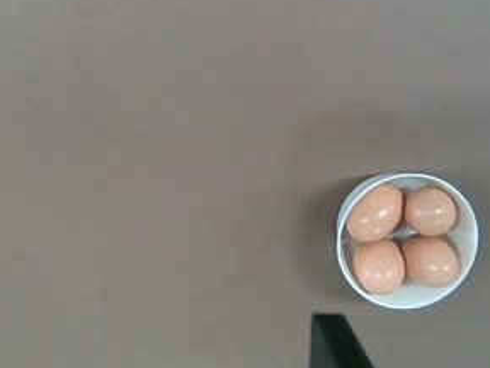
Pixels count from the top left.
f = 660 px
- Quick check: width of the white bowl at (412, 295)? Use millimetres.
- roughly 115 millimetres
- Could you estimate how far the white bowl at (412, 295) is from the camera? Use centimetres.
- Somewhere near 56.0 centimetres.
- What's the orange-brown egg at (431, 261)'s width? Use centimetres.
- 4.2 centimetres
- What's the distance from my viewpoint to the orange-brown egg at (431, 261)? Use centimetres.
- It's about 54.6 centimetres away.
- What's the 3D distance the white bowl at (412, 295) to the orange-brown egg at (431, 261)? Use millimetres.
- Estimated: 37 millimetres.
